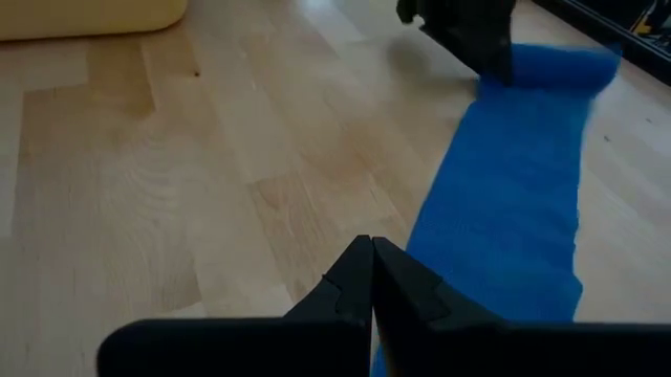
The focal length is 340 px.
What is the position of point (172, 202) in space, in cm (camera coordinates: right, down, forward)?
(-10.5, 0.8, 21.3)

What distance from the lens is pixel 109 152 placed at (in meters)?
0.232

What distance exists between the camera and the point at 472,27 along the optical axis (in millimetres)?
299

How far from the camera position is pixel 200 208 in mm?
212

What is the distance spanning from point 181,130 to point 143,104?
45 millimetres

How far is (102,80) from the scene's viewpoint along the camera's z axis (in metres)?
0.277

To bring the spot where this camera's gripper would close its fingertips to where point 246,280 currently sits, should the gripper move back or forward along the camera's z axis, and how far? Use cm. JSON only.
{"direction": "forward", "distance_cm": 7.8}

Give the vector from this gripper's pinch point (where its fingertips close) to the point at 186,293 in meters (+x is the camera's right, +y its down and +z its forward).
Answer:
(-0.092, 0.036, 0.069)

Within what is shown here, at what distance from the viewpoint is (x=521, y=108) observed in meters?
0.313

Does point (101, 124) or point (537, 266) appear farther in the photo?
point (101, 124)

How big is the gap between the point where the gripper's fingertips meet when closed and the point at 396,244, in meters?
0.107

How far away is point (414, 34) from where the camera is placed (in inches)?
15.14

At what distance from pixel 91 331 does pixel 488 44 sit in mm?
350

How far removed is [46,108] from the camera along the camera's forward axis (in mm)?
250

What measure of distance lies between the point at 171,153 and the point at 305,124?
10.1 cm

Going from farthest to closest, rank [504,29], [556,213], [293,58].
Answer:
[293,58], [504,29], [556,213]

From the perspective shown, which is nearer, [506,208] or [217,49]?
[506,208]

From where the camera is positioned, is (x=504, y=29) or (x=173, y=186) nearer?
(x=173, y=186)

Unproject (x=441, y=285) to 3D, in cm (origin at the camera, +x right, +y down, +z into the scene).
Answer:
(2.2, 2.0, 7.1)

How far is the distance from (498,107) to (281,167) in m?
0.209

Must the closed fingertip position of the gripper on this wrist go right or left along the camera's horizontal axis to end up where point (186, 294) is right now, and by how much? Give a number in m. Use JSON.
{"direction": "left", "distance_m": 0.091}

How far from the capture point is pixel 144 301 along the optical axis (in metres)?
0.174

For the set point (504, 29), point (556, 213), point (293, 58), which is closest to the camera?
point (556, 213)

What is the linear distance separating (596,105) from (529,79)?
75mm

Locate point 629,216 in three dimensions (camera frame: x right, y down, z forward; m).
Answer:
(0.215, 0.019, 0.248)

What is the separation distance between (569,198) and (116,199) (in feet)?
1.029

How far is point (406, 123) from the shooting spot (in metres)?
0.286
